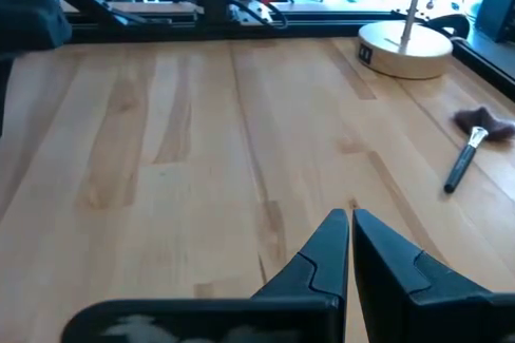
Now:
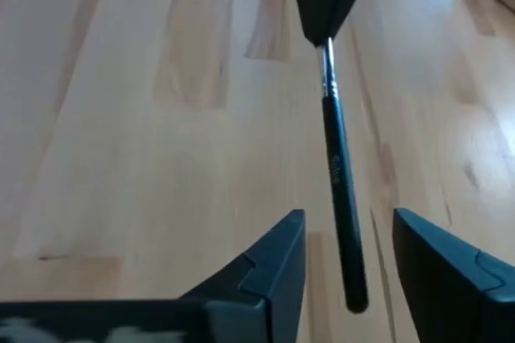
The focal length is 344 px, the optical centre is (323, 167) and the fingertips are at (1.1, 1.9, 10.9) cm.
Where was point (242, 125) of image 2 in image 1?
[146, 214]
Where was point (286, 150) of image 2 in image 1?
[183, 225]
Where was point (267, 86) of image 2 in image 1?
[170, 181]
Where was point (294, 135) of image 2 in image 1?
[191, 212]
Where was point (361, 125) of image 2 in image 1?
[251, 191]
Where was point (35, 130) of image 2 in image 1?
out of view
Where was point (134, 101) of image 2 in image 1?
[57, 215]
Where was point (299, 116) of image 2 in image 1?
[195, 197]
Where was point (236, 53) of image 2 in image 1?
[146, 163]
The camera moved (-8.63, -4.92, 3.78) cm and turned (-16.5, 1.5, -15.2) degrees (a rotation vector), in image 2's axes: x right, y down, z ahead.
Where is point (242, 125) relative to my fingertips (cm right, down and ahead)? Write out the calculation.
Same point in image 1: (146, 214)
Lens distortion: small
Corrected for the turn = (146, 214) rotated by (16.5, -1.5, 15.2) degrees = (137, 64)
Shift in x = 137 - 242 = -105 px
Pixels from centre = 137 - 323 = -186 px
Depth = (focal length * move right - pixels from centre * move ahead) / shift = (344 * (-8.63) - (-186) * 3.78) / (-105) = (-2968.72 - (-703.08)) / (-105) = -2265.64 / (-105) = 21.6 cm
Right of the camera = (x - centre x) * depth / focal length = (242 - 323) * 21.6 / 344 = -5.1 cm
Down from the camera = (y - centre y) * depth / focal length = (125 - 167) * 21.6 / 344 = -2.6 cm
Offset = (right, down, depth) - fingertips = (-5.1, -2.6, 21.6) - (1.1, 1.9, 10.9) = (-6.2, -4.5, 10.7) cm
Is that point where the fingertips would close? no
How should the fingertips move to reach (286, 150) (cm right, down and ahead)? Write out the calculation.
Same point in image 1: (183, 225)
Lens distortion: small
Corrected for the turn = (183, 225) rotated by (16.5, -1.5, 15.2) degrees = (174, 86)
Shift in x = 174 - 286 = -112 px
Pixels from centre = 174 - 323 = -149 px
Depth = (focal length * move right - pixels from centre * move ahead) / shift = (344 * (-8.63) - (-149) * 3.78) / (-112) = (-2968.72 - (-563.22)) / (-112) = -2405.5 / (-112) = 21.5 cm
Right of the camera = (x - centre x) * depth / focal length = (286 - 323) * 21.5 / 344 = -2.3 cm
Down from the camera = (y - centre y) * depth / focal length = (150 - 167) * 21.5 / 344 = -1.1 cm
Offset = (right, down, depth) - fingertips = (-2.3, -1.1, 21.5) - (1.1, 1.9, 10.9) = (-3.4, -3.0, 10.6) cm
Is that point where the fingertips would close? no
